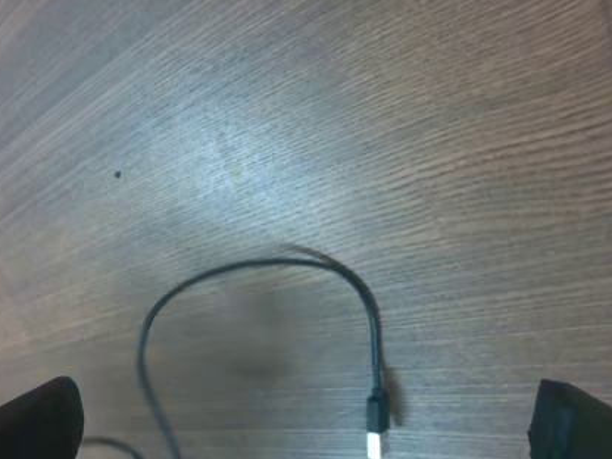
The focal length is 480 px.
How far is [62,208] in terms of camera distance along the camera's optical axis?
335 millimetres

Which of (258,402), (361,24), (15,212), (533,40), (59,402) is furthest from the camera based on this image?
(15,212)

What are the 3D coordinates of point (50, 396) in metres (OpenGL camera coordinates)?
(-0.045, -0.029, -0.085)

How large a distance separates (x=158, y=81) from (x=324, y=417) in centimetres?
20.5

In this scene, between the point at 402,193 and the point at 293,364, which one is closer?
the point at 402,193

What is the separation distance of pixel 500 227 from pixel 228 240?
142 millimetres

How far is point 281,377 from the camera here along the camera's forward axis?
0.889ft

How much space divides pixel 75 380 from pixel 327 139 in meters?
0.301

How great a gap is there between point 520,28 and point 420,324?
12.9 centimetres

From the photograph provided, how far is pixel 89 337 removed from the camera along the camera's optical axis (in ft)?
1.175

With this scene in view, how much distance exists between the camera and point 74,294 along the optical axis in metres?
0.354

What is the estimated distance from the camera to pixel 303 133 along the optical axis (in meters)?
0.225

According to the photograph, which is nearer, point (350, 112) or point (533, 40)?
point (533, 40)

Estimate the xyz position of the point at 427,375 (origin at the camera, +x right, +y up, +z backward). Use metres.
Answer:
(0.057, -0.069, -0.224)

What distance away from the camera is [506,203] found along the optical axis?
0.187 m

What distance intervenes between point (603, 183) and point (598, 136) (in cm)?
1.7

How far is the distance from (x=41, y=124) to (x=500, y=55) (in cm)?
29.0

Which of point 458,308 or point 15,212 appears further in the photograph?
point 15,212

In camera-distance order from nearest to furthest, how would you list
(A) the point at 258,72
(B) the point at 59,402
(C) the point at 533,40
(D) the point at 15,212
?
(B) the point at 59,402 < (C) the point at 533,40 < (A) the point at 258,72 < (D) the point at 15,212

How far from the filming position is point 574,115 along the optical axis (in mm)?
168

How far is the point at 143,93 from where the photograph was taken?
0.269m

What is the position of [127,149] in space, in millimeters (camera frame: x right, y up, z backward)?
(-107, 48, -287)

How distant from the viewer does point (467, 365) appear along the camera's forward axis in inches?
8.37
